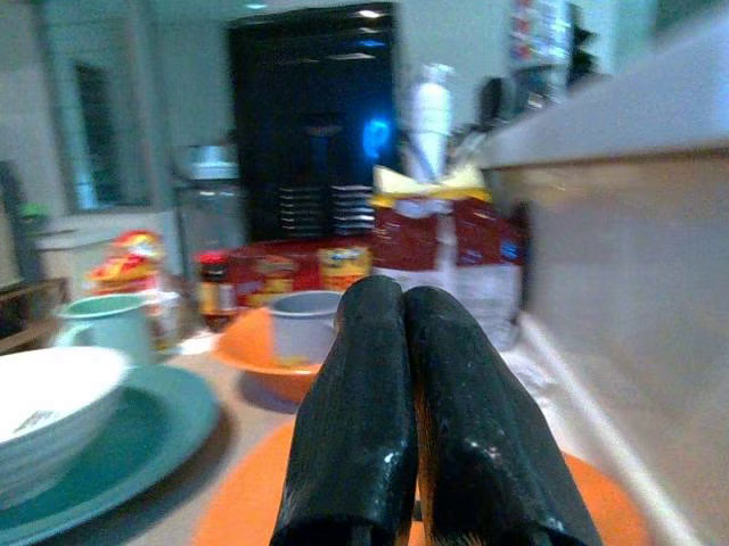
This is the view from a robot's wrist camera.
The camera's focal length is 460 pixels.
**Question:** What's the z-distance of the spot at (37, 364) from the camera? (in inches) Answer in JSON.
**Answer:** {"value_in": 13.7}

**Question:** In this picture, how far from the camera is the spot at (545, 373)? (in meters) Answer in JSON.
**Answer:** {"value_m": 0.383}

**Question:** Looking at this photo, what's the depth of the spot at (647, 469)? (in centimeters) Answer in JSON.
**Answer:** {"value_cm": 22.2}

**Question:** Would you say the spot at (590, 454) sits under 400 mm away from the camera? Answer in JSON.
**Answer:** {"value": true}

